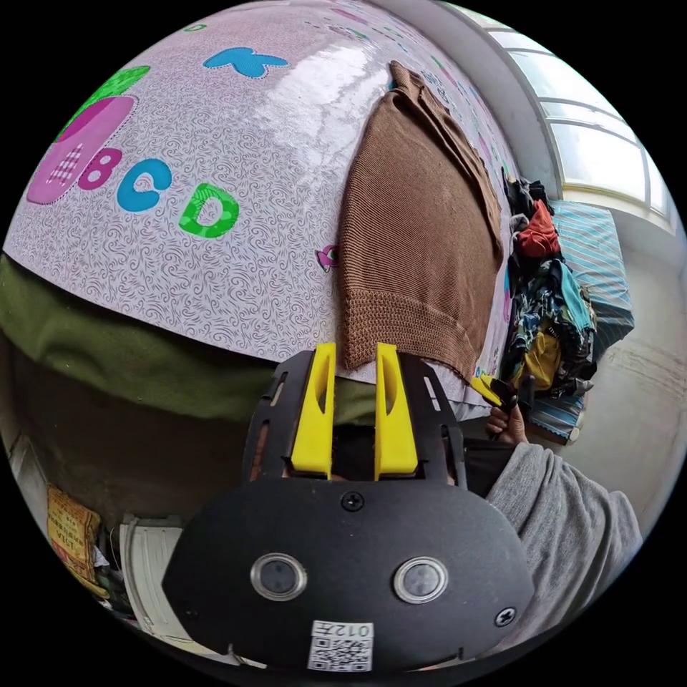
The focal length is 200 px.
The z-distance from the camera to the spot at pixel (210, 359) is 0.126 meters.
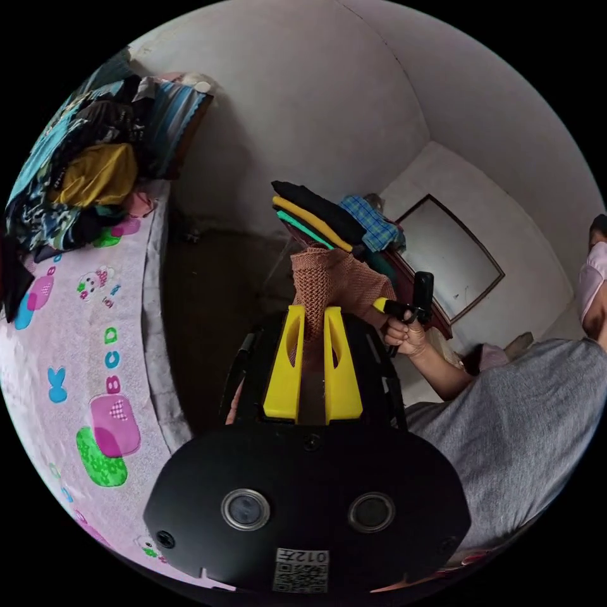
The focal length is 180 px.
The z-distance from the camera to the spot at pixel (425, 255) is 2.143 meters.
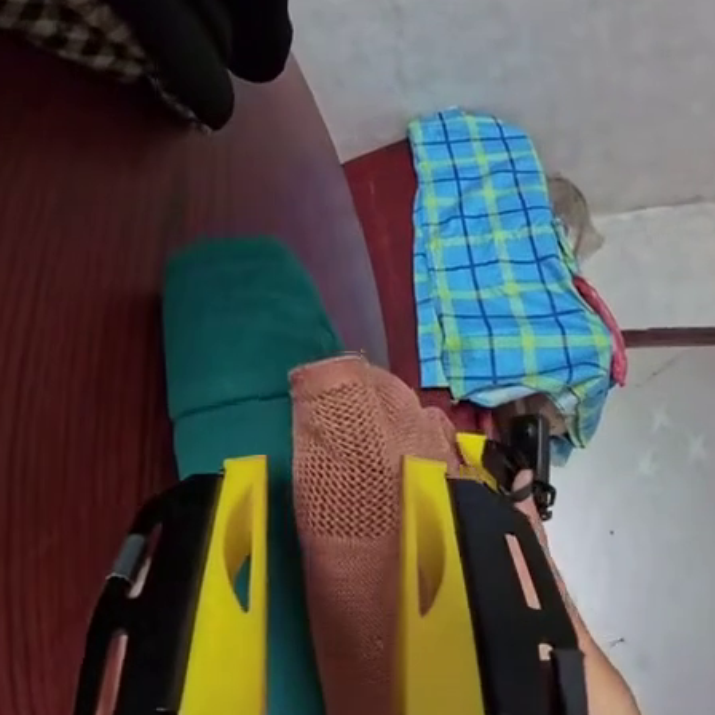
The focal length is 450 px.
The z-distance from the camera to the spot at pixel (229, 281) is 0.227 meters.
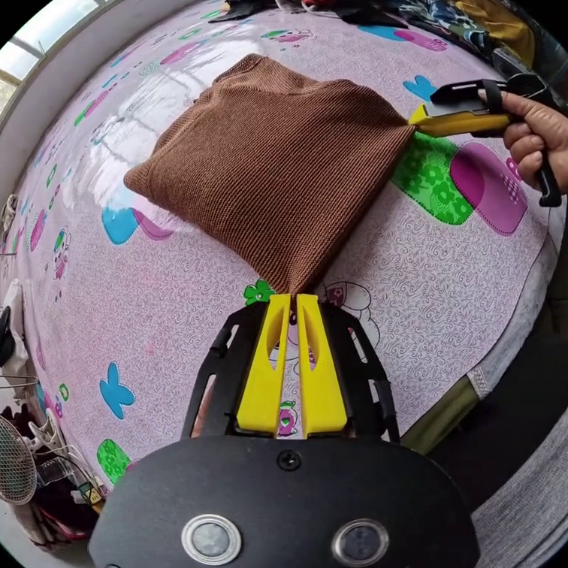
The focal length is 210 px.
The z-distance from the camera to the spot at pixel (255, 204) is 0.183 meters.
